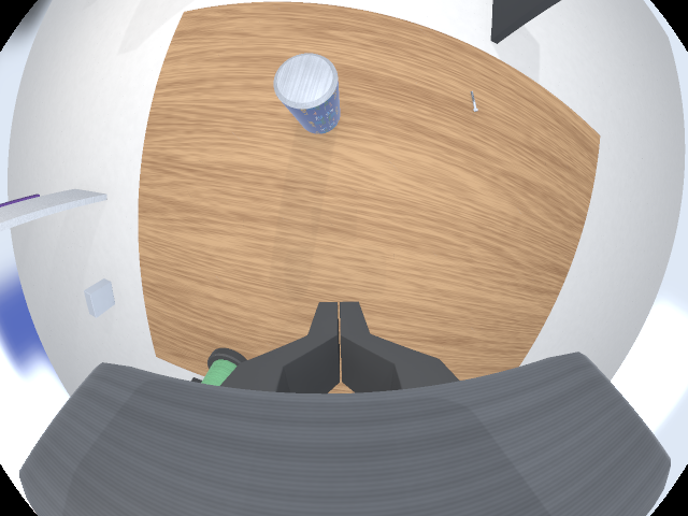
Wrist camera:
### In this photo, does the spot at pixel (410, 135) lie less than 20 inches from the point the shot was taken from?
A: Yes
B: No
A

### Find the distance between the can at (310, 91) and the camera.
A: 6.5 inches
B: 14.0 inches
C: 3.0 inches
A

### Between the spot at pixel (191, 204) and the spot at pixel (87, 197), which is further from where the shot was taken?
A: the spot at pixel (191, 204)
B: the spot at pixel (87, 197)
B

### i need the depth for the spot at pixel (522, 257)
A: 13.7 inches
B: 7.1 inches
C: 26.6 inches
A

